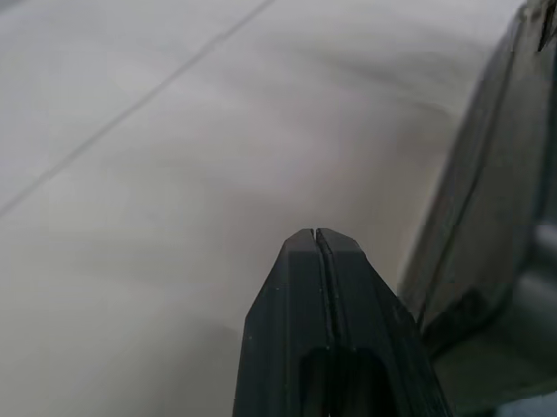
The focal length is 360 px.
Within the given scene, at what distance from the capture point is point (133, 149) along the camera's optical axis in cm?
18.7

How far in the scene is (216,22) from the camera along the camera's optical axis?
0.27 meters

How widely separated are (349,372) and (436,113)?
0.20 metres

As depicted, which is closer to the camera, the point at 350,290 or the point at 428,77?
the point at 350,290

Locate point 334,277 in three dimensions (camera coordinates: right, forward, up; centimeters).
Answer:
(1.1, 6.8, -1.3)

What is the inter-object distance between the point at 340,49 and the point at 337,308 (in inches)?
9.19

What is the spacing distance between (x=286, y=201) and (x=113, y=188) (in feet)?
0.27

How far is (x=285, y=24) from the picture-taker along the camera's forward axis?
270mm

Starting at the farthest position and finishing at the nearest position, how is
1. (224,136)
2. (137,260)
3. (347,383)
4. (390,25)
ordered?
1. (390,25)
2. (224,136)
3. (137,260)
4. (347,383)

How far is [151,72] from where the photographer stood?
22.7cm

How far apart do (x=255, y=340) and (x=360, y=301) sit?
0.02 m

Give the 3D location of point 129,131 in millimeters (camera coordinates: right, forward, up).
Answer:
(-81, 195, 42)

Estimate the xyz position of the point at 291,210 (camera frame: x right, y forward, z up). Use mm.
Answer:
(6, 167, -1)

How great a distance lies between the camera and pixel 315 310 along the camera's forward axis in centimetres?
6.3

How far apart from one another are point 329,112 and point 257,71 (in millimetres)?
59

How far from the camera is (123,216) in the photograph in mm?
160

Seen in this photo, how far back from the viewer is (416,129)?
0.21m

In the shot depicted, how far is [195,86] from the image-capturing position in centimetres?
22.1

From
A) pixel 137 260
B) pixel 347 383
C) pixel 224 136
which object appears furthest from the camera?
pixel 224 136

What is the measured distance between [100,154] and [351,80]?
15.7cm

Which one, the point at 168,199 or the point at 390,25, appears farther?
the point at 390,25

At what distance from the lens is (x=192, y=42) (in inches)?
9.83

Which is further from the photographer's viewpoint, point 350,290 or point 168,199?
point 168,199
